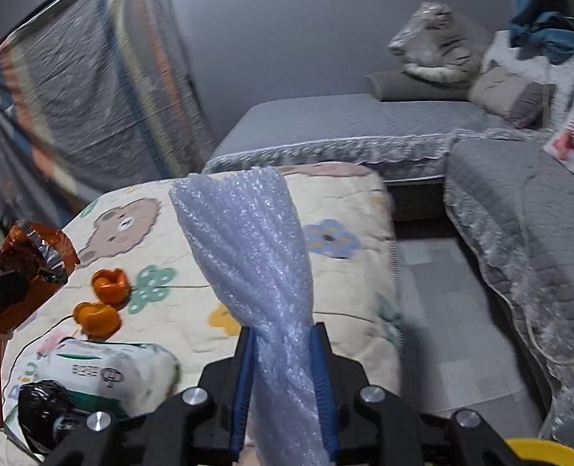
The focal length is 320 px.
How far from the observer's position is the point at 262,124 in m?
1.50

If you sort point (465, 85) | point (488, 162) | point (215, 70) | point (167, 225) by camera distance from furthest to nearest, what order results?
1. point (215, 70)
2. point (465, 85)
3. point (488, 162)
4. point (167, 225)

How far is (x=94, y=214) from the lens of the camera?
0.69 m

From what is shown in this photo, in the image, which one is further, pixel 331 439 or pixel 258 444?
pixel 258 444

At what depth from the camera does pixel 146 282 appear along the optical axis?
0.42 metres

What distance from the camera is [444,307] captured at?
0.95 m

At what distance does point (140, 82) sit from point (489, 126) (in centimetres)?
167.7

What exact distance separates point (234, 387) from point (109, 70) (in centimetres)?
182.7

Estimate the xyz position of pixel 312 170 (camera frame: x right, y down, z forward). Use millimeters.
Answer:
(48, -119, 593)

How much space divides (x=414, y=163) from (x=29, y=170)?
2.34 metres

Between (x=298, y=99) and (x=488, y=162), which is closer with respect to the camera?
(x=488, y=162)

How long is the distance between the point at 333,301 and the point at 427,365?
0.66 m

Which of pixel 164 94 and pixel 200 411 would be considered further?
pixel 164 94

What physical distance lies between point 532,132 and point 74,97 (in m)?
2.33

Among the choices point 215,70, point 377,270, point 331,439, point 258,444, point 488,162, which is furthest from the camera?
point 215,70

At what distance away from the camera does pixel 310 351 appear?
0.11m

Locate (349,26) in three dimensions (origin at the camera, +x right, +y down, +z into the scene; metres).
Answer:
(0.392, -1.296, 1.645)

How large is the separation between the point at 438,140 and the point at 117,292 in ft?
3.71

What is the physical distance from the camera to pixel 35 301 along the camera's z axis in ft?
0.44

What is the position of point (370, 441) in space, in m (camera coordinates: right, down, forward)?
(0.020, 0.049, 0.061)

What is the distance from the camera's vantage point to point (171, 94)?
1.47 metres

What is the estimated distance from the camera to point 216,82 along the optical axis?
1.90 m

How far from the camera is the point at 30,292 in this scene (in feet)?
0.43
